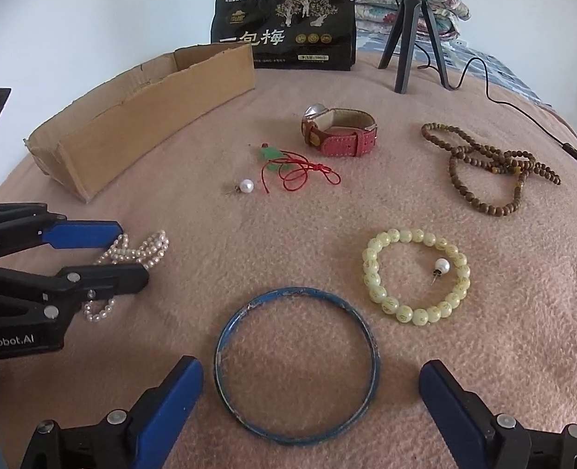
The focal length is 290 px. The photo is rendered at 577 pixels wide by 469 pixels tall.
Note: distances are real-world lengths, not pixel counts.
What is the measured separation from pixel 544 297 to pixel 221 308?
0.181 meters

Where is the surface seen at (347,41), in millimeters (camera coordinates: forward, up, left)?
(352, 296, -80)

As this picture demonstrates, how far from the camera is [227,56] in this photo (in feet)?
0.858

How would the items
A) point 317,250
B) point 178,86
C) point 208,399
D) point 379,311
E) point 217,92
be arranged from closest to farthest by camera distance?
point 208,399 < point 379,311 < point 317,250 < point 178,86 < point 217,92

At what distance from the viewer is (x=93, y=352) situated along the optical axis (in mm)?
115

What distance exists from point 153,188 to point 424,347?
8.07 inches

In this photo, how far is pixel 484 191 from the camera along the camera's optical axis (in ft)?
0.569

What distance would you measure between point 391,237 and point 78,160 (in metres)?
0.234

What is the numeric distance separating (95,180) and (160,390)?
19.8 centimetres

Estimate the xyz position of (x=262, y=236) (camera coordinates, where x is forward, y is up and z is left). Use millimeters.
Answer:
(156, -1, 14)

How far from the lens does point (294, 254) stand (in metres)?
0.146

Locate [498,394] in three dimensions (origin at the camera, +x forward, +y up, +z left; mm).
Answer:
(86, -67, -93)

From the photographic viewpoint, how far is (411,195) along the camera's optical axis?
0.565 ft

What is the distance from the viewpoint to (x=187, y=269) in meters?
0.145

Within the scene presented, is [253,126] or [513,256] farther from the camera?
[253,126]

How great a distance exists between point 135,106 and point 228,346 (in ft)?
0.681

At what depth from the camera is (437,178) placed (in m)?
0.184

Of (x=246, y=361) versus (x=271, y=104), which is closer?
(x=246, y=361)

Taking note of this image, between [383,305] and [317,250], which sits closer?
[383,305]

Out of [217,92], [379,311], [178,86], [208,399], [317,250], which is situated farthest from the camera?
[217,92]

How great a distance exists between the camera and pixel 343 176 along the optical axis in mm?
187

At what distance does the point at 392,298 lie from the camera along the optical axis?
4.68 inches

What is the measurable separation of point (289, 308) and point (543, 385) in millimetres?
136
